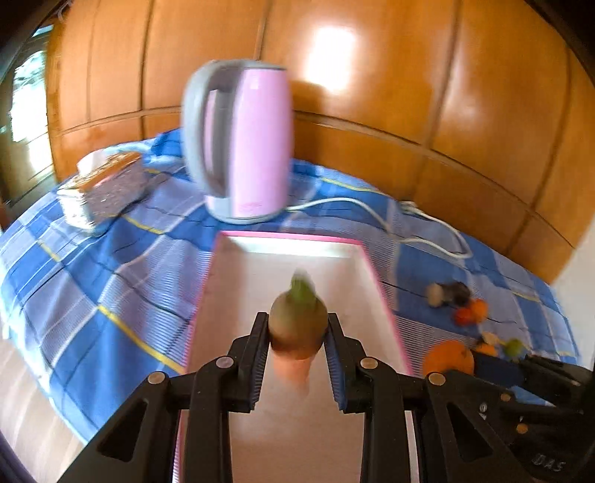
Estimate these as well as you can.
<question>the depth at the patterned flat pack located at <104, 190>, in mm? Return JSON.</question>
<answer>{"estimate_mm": 265}</answer>
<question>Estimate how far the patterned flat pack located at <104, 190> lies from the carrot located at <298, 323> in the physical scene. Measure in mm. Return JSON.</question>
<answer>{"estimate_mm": 383}</answer>
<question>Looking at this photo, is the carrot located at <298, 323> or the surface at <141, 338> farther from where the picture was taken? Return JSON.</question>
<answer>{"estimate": "surface at <141, 338>"}</answer>
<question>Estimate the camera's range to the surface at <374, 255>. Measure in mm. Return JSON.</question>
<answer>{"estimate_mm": 322}</answer>
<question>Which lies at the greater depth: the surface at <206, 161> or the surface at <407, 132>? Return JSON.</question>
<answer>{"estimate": "surface at <407, 132>"}</answer>
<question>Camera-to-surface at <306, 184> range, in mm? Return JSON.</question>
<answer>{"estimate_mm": 473}</answer>
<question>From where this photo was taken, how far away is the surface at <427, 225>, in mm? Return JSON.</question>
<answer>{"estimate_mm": 421}</answer>
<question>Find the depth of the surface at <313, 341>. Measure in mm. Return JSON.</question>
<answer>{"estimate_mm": 100}</answer>
